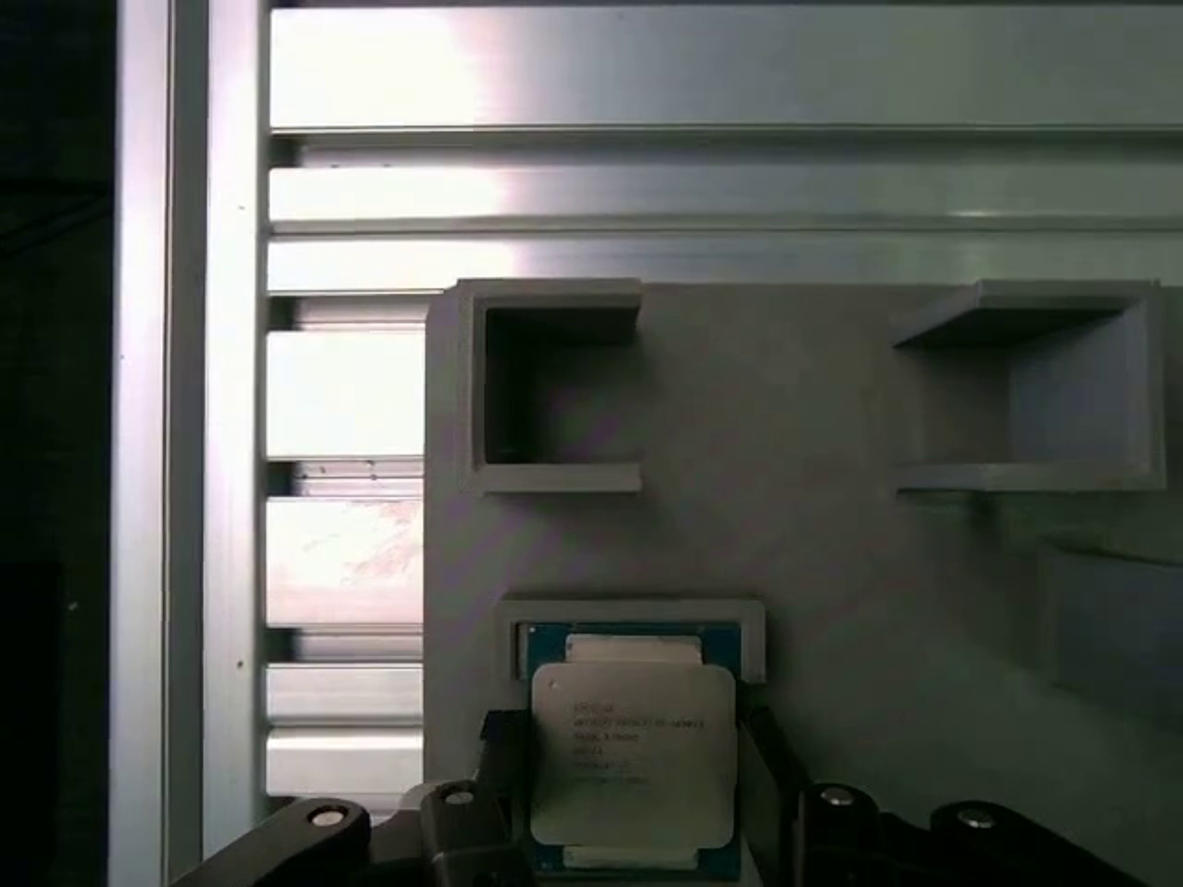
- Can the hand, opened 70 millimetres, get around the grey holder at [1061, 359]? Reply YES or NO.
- YES
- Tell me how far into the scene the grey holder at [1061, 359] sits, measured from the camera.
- 14.9 centimetres
